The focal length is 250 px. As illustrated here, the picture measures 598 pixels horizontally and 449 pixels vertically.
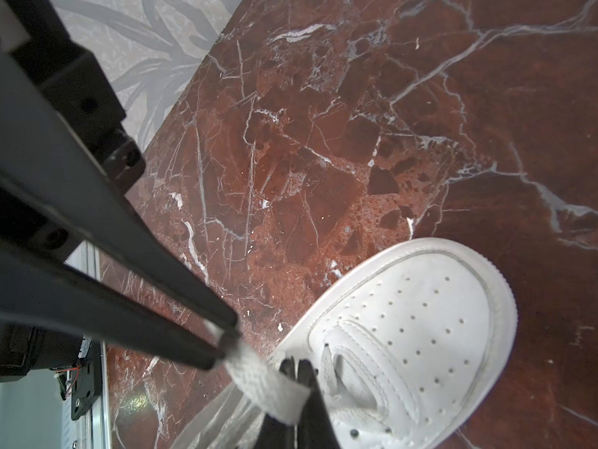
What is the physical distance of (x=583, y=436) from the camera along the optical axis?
0.401ft

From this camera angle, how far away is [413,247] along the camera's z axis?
0.14 meters

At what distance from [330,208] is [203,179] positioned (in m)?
0.22

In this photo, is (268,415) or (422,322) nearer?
(268,415)

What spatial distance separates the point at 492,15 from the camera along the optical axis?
0.20m

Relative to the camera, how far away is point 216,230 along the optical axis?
0.32 m

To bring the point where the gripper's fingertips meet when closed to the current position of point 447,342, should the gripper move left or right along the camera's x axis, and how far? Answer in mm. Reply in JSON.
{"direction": "right", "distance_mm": 69}

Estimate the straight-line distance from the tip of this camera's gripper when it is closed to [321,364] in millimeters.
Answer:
43

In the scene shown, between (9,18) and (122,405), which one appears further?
(122,405)

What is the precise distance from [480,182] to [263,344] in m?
0.21

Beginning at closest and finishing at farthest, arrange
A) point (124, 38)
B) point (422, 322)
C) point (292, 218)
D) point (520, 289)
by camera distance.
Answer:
point (422, 322) < point (520, 289) < point (292, 218) < point (124, 38)

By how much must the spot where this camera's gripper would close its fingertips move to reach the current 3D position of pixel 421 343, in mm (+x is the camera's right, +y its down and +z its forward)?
(59, 0, 22)

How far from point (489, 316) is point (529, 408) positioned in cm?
6.5

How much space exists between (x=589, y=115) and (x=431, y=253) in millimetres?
128

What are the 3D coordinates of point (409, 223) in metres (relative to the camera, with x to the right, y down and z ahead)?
(0.083, -0.001, 0.192)

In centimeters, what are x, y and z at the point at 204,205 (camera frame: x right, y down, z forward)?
(-13.3, -2.5, 35.0)

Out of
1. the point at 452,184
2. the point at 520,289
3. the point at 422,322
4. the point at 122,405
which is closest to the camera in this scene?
the point at 422,322

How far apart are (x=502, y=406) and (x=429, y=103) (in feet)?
0.65

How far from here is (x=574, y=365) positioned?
13.0cm

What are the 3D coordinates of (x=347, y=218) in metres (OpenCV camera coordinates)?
(0.042, -0.005, 0.222)

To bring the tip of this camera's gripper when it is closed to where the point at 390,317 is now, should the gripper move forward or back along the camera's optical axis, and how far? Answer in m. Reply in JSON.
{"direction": "forward", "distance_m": 0.033}

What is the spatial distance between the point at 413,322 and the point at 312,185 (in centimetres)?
16.1

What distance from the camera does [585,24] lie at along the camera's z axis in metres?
0.17

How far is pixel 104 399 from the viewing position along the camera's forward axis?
350 mm

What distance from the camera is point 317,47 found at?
31.0cm

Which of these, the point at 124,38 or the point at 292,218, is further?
the point at 124,38

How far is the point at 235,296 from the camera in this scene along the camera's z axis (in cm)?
26.9
